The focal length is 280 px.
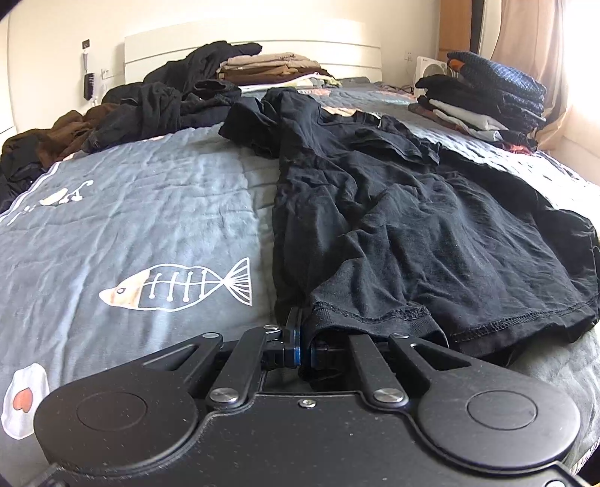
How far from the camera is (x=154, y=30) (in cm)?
114.4

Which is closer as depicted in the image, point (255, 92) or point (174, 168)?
point (174, 168)

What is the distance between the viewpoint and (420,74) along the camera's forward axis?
5.104 ft

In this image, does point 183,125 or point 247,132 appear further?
point 183,125

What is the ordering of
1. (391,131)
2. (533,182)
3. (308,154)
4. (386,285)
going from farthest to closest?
(391,131) → (533,182) → (308,154) → (386,285)

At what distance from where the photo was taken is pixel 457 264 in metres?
0.192

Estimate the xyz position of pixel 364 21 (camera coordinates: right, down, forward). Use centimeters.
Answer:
(40.3, -160.1, 146.8)

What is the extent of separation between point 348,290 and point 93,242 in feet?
0.951

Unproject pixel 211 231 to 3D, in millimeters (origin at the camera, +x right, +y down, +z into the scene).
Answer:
(-99, -17, 280)

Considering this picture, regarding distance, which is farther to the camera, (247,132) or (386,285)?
(247,132)

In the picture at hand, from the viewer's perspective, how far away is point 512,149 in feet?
1.980

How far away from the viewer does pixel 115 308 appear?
185mm

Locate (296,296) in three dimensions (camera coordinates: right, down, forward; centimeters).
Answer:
(-0.8, 3.6, 20.6)

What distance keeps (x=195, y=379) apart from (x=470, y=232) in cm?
28.6

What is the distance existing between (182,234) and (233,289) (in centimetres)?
10.2

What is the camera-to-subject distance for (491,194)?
1.186 feet

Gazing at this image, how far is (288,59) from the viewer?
1242 mm

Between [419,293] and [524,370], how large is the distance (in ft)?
0.331

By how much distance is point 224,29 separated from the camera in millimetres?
1283

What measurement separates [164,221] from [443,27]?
2.417 metres

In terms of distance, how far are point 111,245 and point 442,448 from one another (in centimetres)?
32.2

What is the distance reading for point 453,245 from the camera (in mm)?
207

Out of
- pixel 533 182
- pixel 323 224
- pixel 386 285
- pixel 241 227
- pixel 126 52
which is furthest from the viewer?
pixel 126 52
